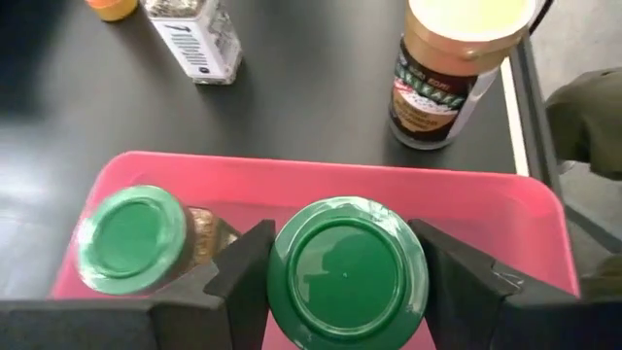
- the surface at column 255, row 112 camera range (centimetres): 28
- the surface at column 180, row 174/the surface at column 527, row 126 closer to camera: surface at column 180, row 174
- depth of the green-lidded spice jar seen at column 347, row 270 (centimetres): 9
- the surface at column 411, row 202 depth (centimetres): 20
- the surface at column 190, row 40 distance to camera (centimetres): 24
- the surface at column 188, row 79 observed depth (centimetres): 30
